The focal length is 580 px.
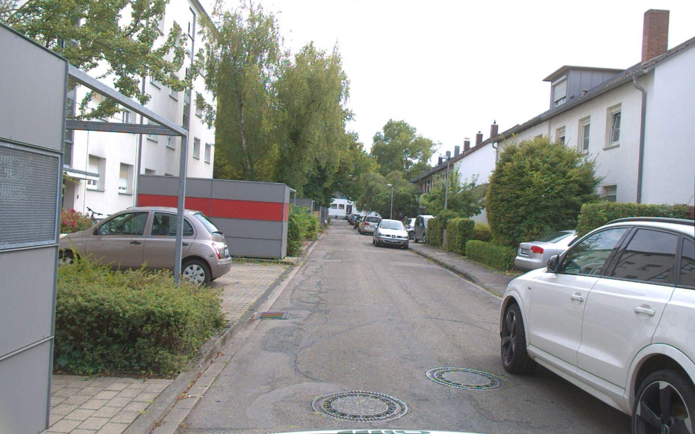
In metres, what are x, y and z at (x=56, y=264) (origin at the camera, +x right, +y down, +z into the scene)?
(-1.77, 0.29, 3.49)

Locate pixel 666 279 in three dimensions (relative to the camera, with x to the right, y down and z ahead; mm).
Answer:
(2041, 409, 3808)

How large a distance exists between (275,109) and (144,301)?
27.7 meters

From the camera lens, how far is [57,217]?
3494mm

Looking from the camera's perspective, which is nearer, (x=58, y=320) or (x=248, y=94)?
(x=58, y=320)

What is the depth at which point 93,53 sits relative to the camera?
7018 mm

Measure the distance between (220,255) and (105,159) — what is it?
15799 mm

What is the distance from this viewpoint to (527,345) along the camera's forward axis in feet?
18.9

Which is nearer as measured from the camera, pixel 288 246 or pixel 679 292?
pixel 679 292

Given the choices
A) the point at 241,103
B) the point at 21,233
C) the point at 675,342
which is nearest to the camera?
the point at 21,233

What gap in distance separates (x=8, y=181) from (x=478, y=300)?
9925 mm

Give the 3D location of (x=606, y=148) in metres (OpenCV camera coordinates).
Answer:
(8.96, -2.19, 20.71)

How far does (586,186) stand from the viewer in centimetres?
1762

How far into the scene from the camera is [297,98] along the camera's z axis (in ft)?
101

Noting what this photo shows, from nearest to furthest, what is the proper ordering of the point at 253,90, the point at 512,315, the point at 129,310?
the point at 129,310, the point at 512,315, the point at 253,90

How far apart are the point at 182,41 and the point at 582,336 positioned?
5.03 metres

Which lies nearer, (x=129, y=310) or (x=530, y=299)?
(x=129, y=310)

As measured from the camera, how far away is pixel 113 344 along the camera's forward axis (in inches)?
214

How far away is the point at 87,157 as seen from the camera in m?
22.9

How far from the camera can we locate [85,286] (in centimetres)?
553

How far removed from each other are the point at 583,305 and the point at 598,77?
25.7m

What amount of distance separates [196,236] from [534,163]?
11290mm

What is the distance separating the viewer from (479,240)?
71.3 ft
